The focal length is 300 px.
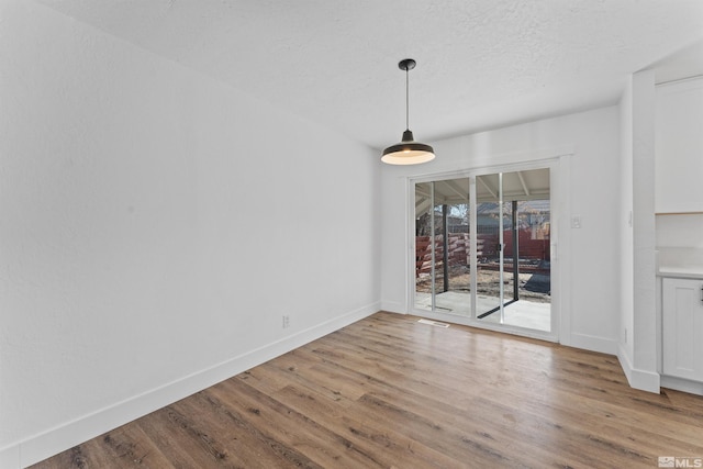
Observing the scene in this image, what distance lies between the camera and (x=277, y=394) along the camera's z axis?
7.80ft

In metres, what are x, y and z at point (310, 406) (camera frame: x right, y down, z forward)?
(-0.31, 1.29, 2.21)

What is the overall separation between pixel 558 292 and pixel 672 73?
7.35 ft

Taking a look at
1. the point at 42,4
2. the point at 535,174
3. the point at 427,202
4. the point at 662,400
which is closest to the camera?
the point at 42,4

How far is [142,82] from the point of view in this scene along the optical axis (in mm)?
2143

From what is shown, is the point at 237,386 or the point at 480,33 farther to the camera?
the point at 237,386

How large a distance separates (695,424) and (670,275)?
107cm

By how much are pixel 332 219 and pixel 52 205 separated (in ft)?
8.50

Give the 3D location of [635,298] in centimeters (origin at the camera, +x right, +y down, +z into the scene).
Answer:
(234, 53, 244)

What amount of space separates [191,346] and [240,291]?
583mm

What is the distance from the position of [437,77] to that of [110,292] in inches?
117

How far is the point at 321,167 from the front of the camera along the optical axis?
3672 mm

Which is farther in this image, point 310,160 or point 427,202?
point 427,202

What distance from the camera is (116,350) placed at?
79.4 inches

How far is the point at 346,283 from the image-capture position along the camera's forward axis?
4.10m

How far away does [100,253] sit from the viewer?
1.95 m

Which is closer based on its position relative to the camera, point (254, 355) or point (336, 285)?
point (254, 355)

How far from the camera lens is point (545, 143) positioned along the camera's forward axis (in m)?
3.45

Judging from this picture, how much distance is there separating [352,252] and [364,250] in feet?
1.03

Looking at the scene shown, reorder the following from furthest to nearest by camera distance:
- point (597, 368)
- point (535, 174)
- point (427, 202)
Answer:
point (427, 202)
point (535, 174)
point (597, 368)

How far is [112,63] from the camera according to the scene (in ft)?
6.57

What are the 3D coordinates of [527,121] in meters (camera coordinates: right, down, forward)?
(2.09, -1.34, 3.52)

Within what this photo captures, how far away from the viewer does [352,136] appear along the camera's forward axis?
13.4 ft
